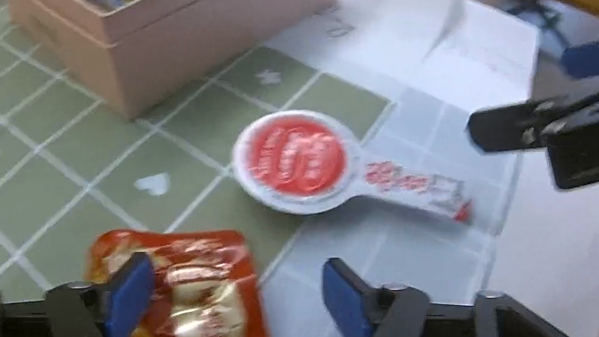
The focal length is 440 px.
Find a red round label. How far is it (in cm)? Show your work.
Pixel: (294, 155)
Opposite edges: (251, 141), (344, 171)
Span in pixels = √((344 − 251)² + (171 − 141)²) = 98 px
Physical span ≈ 4.6 cm
Distance from the camera = focal length × physical span / span in pixels = 440 × 4.6 / 98 = 20.7 cm
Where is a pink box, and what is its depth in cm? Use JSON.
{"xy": [134, 54], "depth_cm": 22.0}
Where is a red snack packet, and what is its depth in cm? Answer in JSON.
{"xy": [203, 333], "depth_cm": 15.0}
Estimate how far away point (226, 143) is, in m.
0.231
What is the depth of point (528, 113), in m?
0.134
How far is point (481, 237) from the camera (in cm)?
18.7
